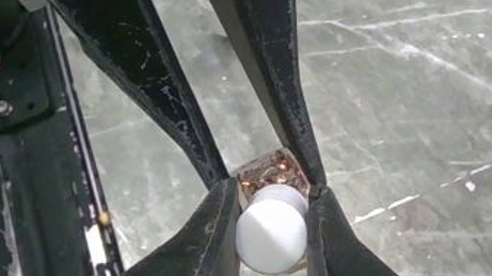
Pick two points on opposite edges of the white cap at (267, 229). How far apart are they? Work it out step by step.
Actual size: about 1.2 cm
Endpoints: (236, 229), (306, 229)
Size in pixels = 306 - 236 = 70 px
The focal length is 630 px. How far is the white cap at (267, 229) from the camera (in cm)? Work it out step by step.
Distance = focal length * actual size / size in pixels = 630 * 1.2 / 70 = 10.8 cm
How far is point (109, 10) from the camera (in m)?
0.142
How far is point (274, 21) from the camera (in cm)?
15.9
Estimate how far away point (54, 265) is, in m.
0.462
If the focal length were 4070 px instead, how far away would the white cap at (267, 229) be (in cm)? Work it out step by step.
Distance = focal length * actual size / size in pixels = 4070 * 1.2 / 70 = 69.8 cm
